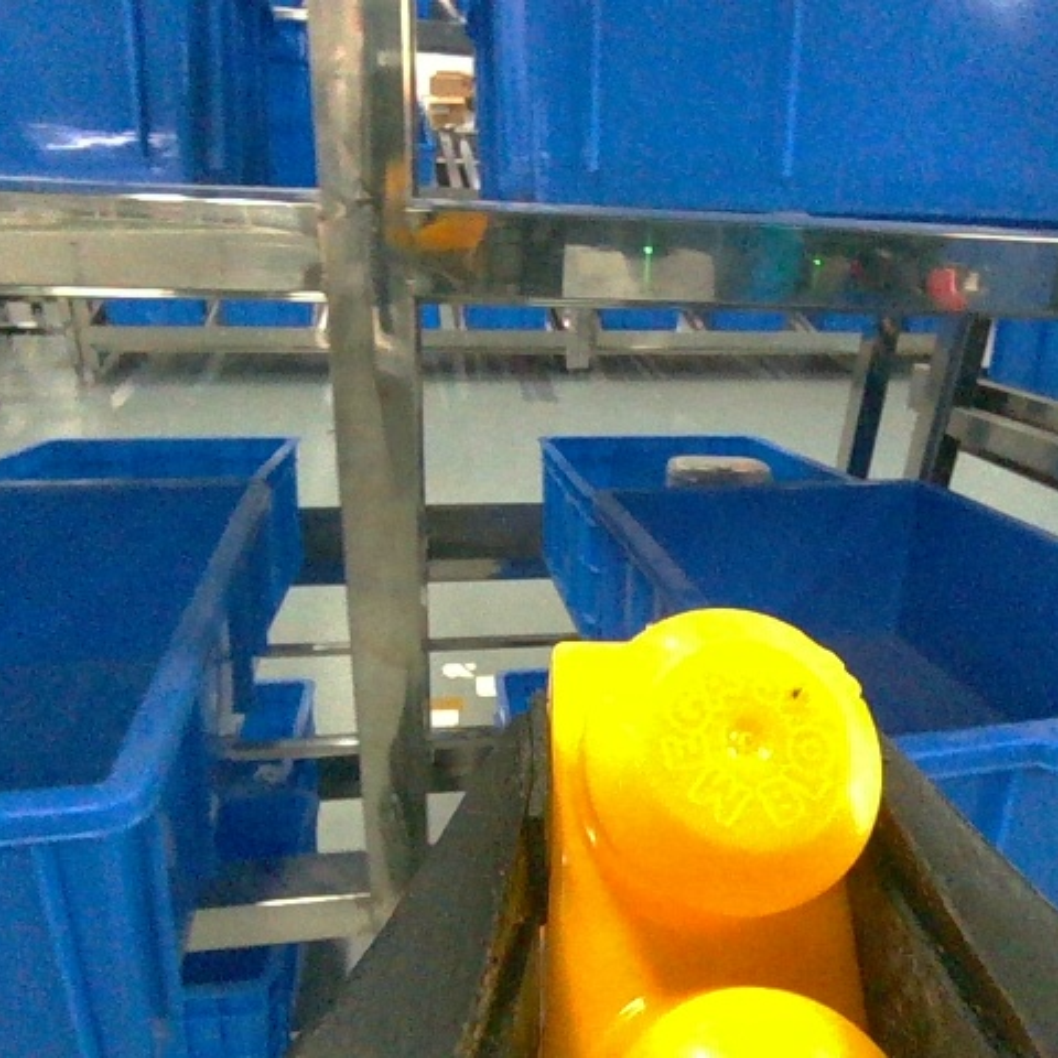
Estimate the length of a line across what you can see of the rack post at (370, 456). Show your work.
Actual size ≈ 4.0 cm
Endpoints: (338, 458), (421, 455)
Size in the image = sqrt((421 - 338)^2 + (458 - 455)^2) = 83 px
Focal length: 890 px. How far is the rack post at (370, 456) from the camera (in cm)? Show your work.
Depth = focal length * actual size / size in the image = 890 * 4.0 / 83 = 42.9 cm
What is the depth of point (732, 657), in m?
0.07
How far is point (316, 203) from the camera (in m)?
0.40
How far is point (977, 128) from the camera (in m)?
0.47
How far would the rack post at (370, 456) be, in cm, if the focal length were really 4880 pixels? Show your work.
Depth = focal length * actual size / size in the image = 4880 * 4.0 / 83 = 235.2 cm
